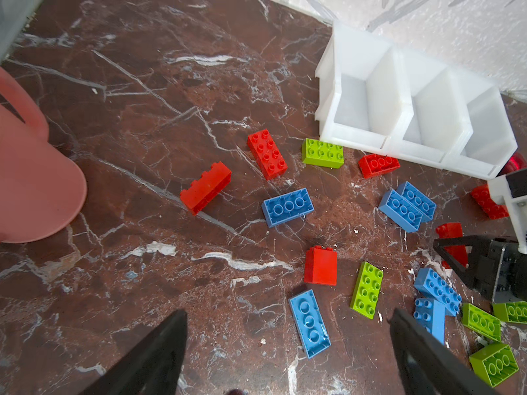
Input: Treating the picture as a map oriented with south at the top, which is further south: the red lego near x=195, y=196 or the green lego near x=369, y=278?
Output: the red lego
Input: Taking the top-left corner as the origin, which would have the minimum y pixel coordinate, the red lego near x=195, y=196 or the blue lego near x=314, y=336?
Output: the red lego
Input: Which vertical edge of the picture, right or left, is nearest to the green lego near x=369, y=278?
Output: right
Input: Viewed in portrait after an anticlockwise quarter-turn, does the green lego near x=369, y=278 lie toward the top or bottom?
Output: top
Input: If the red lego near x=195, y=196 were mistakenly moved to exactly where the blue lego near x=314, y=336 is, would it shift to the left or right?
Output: right
